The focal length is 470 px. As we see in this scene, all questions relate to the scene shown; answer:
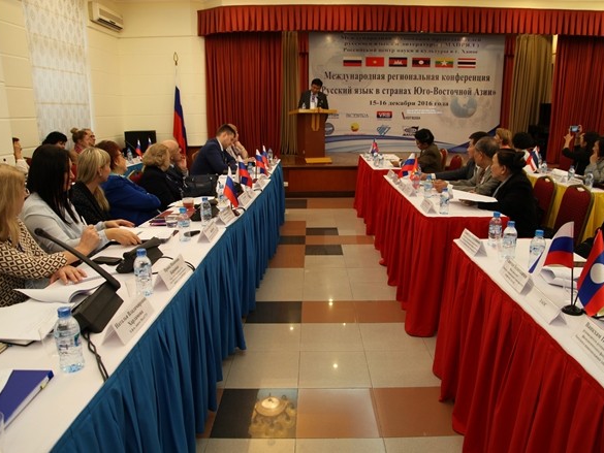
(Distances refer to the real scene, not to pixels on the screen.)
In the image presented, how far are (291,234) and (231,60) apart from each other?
4.47 meters

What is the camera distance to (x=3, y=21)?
206 inches

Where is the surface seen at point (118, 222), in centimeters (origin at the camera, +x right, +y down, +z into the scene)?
(-104, -2, 269)

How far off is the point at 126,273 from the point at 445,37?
8240 millimetres

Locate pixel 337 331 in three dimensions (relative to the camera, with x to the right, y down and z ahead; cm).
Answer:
(23, 68, 302)

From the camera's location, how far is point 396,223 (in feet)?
12.2

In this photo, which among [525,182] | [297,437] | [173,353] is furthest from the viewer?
[525,182]

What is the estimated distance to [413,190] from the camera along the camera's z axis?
3.62 meters

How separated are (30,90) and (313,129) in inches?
147

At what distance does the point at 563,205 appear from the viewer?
10.8ft

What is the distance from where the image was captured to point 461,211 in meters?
3.00

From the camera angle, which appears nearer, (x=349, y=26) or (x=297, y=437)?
(x=297, y=437)

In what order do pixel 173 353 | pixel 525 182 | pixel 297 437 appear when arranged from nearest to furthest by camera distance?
pixel 173 353 < pixel 297 437 < pixel 525 182

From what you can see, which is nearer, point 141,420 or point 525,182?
point 141,420

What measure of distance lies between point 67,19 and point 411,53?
5616mm

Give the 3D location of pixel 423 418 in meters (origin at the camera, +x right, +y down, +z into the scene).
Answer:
(0.56, 0.89, 2.16)

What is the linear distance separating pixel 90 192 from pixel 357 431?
197cm

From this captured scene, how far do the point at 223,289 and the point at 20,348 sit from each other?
1.23 meters

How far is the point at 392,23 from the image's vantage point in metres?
7.81

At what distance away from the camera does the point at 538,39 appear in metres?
8.79

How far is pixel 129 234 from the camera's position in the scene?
2305 mm

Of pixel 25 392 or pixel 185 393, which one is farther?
pixel 185 393

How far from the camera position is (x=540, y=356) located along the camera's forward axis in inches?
55.3
